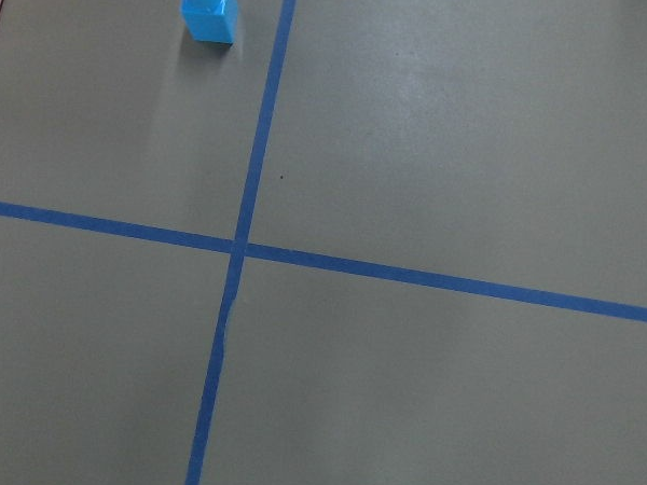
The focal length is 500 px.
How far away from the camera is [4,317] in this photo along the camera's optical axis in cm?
35.4

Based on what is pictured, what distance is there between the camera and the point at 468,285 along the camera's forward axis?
357 millimetres

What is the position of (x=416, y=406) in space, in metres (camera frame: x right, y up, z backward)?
(0.065, -0.114, -0.346)

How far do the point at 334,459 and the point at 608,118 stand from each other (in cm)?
32.0

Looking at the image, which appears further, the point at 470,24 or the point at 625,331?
the point at 470,24

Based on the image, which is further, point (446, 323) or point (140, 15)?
point (140, 15)

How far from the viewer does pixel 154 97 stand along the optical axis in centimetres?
37.5

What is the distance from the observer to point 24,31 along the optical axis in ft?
1.25

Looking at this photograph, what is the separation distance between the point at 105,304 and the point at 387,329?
20.1 cm

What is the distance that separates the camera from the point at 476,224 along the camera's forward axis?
14.27 inches

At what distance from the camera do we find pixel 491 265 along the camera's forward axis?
0.36m

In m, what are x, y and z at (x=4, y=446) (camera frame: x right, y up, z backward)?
(-0.219, -0.140, -0.342)

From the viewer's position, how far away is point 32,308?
0.35 metres

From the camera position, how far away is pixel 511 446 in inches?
13.49

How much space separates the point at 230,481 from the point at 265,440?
3.6 cm

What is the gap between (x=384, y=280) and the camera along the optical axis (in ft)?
1.17

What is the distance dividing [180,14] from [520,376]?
36.8cm

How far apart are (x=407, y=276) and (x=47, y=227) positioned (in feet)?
0.86

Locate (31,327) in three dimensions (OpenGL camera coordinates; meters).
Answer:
(-0.206, -0.060, -0.353)

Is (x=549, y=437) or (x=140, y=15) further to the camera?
(x=140, y=15)

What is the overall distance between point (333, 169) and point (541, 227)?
157 mm
